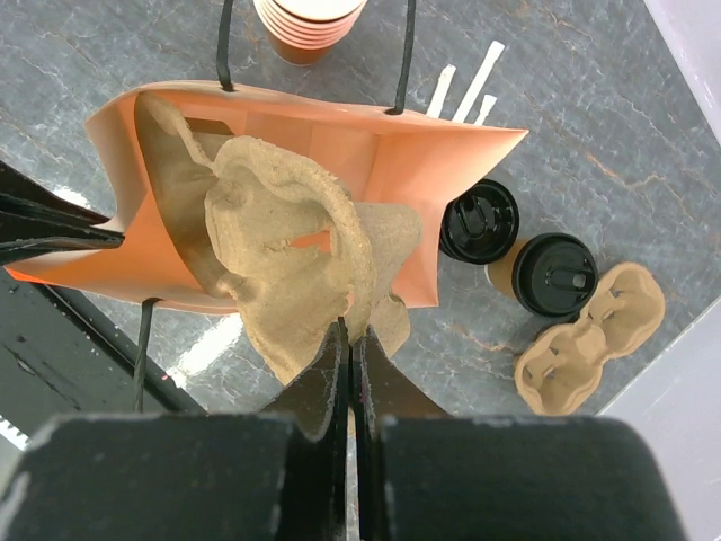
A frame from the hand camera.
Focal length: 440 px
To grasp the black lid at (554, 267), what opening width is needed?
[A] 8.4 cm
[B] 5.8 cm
A
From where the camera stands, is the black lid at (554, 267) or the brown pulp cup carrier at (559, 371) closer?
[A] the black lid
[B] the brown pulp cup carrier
A
